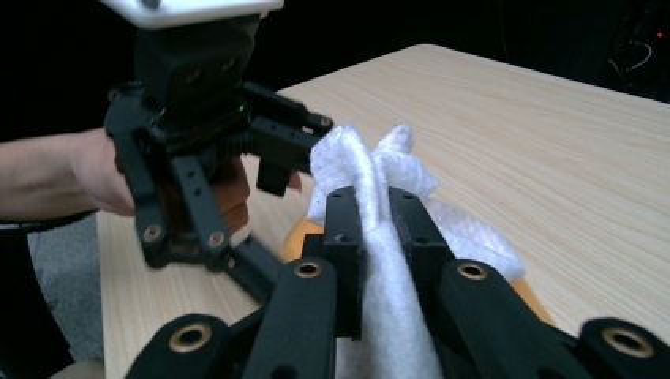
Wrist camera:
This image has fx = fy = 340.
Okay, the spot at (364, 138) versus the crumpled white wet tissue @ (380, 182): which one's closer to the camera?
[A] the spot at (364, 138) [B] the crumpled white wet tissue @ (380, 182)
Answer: B
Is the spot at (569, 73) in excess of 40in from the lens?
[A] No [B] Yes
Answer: B
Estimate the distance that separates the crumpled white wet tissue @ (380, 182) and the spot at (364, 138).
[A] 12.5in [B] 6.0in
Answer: A
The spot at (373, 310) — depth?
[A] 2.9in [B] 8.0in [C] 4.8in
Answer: A
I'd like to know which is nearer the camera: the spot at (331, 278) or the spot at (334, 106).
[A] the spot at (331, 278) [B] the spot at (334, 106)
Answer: A
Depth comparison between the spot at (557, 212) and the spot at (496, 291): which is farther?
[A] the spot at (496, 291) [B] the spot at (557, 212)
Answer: B
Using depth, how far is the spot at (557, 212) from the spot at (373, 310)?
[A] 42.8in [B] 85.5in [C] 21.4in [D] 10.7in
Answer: D
